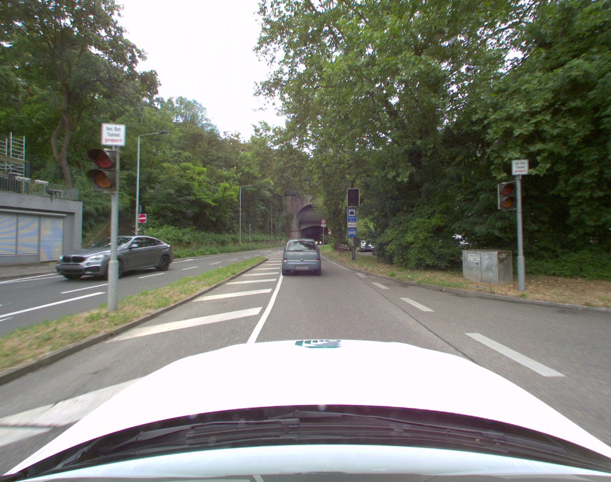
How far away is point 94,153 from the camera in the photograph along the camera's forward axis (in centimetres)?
529

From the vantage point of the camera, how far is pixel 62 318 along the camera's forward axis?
17.3ft

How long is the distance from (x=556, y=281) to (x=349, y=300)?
6.51m

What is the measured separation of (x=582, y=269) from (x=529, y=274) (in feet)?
4.40

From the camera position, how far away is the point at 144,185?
28300mm

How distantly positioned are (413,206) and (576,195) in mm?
6387

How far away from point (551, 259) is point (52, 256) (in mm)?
24888

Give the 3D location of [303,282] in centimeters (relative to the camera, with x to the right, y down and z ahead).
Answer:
(-7, 144, 1003)

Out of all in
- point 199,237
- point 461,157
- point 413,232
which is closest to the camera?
point 461,157

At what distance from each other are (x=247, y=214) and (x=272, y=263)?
33134mm

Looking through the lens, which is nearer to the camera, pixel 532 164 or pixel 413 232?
pixel 532 164

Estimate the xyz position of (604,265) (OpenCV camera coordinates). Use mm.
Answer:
(8813, 701, 8117)

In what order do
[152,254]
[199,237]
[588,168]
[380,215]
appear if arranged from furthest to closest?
[199,237], [380,215], [152,254], [588,168]

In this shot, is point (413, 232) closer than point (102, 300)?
No

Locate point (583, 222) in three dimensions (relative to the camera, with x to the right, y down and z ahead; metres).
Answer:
(8.26, -0.53, 8.19)

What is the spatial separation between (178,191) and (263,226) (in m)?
26.2

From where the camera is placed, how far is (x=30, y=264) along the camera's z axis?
1633 centimetres

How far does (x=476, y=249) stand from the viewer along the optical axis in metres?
9.43

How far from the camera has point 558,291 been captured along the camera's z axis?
23.7ft

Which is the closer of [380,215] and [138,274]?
[138,274]

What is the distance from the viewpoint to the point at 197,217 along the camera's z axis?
99.0 ft

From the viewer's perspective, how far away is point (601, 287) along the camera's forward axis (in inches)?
285

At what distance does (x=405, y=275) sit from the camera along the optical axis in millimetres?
11069
